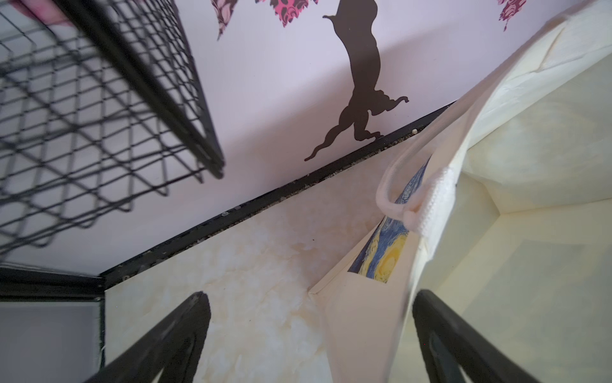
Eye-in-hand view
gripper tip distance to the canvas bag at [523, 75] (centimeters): 17
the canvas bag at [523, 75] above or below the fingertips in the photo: above
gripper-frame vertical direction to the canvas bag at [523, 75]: up
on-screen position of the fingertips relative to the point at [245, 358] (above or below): above
